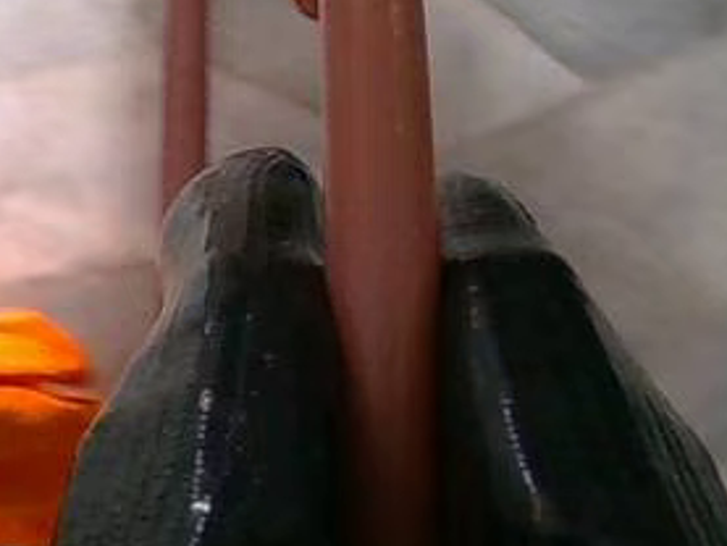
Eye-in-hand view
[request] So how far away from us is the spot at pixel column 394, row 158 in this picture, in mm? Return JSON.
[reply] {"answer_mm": 74}
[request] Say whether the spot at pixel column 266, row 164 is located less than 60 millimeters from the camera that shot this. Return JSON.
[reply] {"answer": false}
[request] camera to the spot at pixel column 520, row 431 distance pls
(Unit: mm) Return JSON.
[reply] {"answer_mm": 61}
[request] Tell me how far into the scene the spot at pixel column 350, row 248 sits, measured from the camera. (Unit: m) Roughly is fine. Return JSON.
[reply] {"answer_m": 0.07}
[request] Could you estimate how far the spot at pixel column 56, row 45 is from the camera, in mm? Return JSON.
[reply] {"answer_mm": 726}
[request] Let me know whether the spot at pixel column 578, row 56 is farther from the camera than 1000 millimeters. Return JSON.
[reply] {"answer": false}
